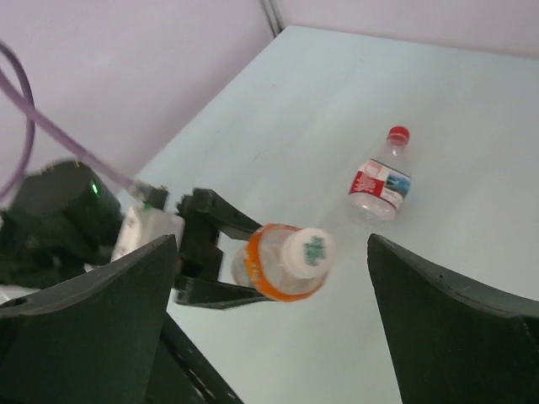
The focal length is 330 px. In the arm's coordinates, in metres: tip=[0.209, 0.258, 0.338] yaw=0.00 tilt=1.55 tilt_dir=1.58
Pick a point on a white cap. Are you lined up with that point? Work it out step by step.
White cap: pixel (309, 250)
Where the gripper would land, going straight down: (364, 373)
Error right in the image ≈ 0.004 m
Error up in the image ≈ 0.026 m
Image right, in the arm's axes = (cos(yaw), sin(yaw)) = (cos(0.00), sin(0.00)) = (1.000, 0.000)
Image up, in the arm's axes = (-sin(yaw), cos(yaw)) = (0.000, 1.000)
Move = error right · image right + error up · image up = 0.004 · (1.000, 0.000) + 0.026 · (0.000, 1.000) = (0.004, 0.026) m
Goal = tip + move = (0.209, 0.258) + (0.004, 0.026) = (0.213, 0.284) m
Length of the move = √(0.004² + 0.026²) = 0.026 m
Lined up (within 0.02 m)? 0.026 ≥ 0.02, so no
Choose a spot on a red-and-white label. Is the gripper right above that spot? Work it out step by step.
Red-and-white label: pixel (376, 180)
Where the gripper would land, going straight down: (364, 373)
Error right in the image ≈ 0.063 m
Error up in the image ≈ 0.238 m
Image right, in the arm's axes = (cos(yaw), sin(yaw)) = (cos(0.00), sin(0.00)) = (1.000, 0.000)
Image up, in the arm's axes = (-sin(yaw), cos(yaw)) = (0.000, 1.000)
Move = error right · image right + error up · image up = 0.063 · (1.000, 0.000) + 0.238 · (0.000, 1.000) = (0.063, 0.238) m
Goal = tip + move = (0.209, 0.258) + (0.063, 0.238) = (0.272, 0.496) m
Length of the move = √(0.063² + 0.238²) = 0.246 m
Lined up (within 0.02 m)? 0.246 ≥ 0.02, so no
